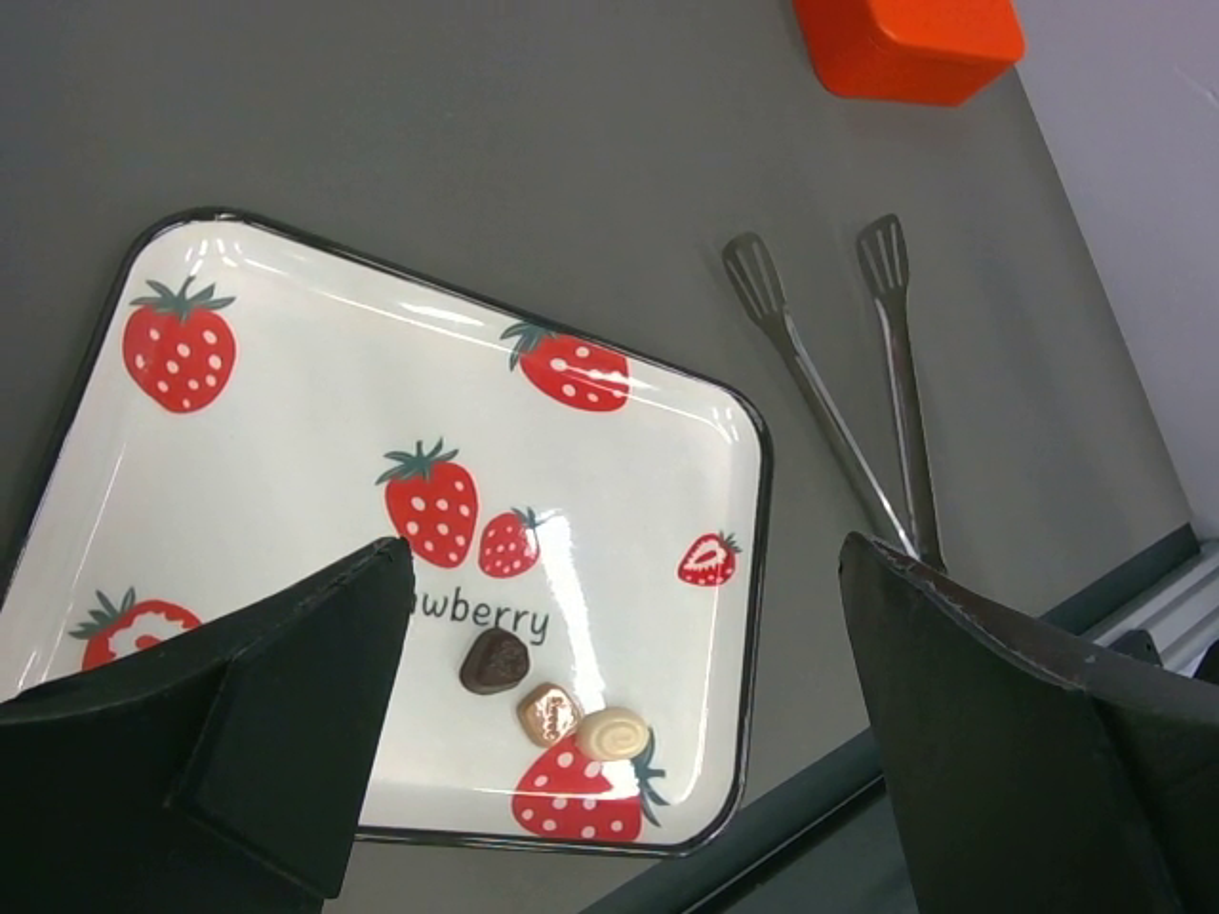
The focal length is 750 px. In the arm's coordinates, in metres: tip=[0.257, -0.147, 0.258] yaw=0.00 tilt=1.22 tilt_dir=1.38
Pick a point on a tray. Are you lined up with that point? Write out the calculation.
Tray: pixel (322, 438)
Where the gripper would land if lowered vertically: (404, 631)
Offset right in the image ≈ -0.047 m
Offset up in the image ≈ 0.089 m
Image right, in the arm's axes = (cos(yaw), sin(yaw)) = (cos(0.00), sin(0.00)) = (1.000, 0.000)
Image up, in the arm's axes = (-sin(yaw), cos(yaw)) = (0.000, 1.000)
Move = offset right × image right + offset up × image up = -0.047 × (1.000, 0.000) + 0.089 × (0.000, 1.000) = (-0.047, 0.089) m
Target = tip + move = (0.257, -0.147) + (-0.047, 0.089) = (0.210, -0.058) m
Length of the move = √((-0.047)² + 0.089²) = 0.101 m
Lined up (within 0.02 m)? 0.101 ≥ 0.02, so no
